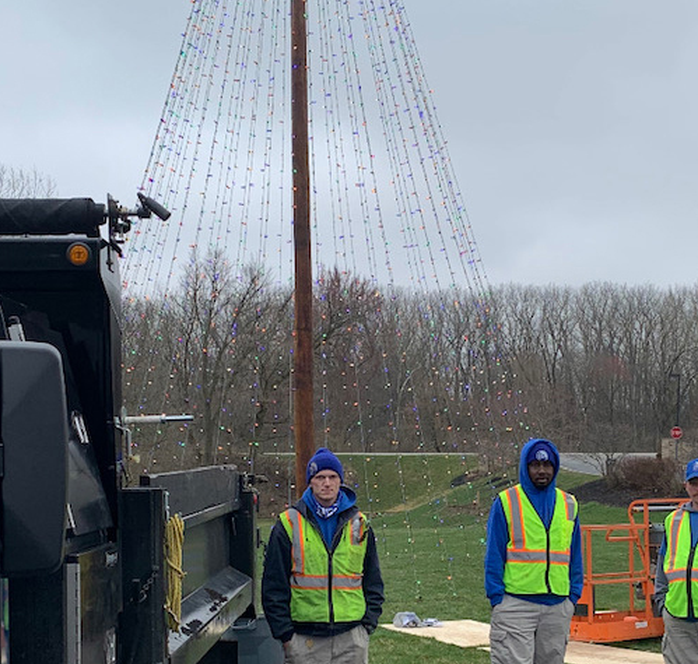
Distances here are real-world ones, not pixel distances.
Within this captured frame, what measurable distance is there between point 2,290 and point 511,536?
4008 millimetres

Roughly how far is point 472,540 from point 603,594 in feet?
31.9

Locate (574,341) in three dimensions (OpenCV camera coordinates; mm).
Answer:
(11374, 497, 71905)

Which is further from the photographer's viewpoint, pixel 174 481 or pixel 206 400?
pixel 206 400

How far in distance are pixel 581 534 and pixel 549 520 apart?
375mm

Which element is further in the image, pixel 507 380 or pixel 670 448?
pixel 670 448

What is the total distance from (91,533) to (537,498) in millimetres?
4205

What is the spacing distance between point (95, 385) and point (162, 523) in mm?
594

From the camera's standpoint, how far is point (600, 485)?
39.1 m

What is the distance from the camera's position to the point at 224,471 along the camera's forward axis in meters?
7.61

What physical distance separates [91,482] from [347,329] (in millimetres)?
15350

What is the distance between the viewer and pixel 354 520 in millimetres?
7815

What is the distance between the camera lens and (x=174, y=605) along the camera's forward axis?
5.47 m

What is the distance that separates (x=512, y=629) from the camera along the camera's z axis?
8.19 m

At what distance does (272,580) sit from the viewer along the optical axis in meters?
7.66

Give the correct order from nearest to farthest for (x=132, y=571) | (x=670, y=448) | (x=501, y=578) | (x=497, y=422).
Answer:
(x=132, y=571), (x=501, y=578), (x=497, y=422), (x=670, y=448)

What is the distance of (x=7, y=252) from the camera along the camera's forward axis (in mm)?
5038

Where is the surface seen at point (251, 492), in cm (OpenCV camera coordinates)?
(-56, 92, 829)

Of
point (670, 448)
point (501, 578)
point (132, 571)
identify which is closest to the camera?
point (132, 571)

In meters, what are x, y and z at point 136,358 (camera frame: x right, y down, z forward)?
(-1.98, 0.24, 13.51)

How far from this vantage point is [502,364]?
20.4 metres

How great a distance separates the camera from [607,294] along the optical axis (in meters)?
78.2

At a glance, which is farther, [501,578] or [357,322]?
[357,322]
